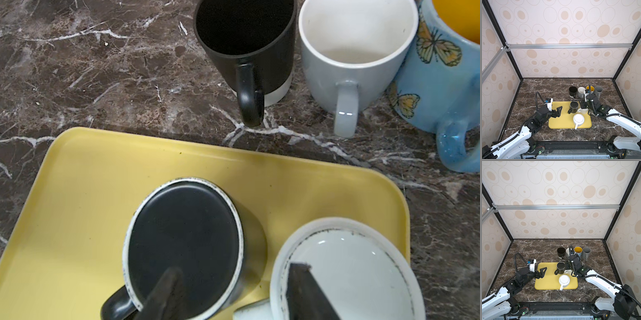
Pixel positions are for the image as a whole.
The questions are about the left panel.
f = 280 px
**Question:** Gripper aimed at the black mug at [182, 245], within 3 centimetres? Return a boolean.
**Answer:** false

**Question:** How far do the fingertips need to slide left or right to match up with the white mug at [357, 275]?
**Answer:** right 6.9 centimetres

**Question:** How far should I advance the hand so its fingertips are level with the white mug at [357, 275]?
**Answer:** 4.1 centimetres

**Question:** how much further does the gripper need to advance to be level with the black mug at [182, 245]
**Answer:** 6.1 centimetres

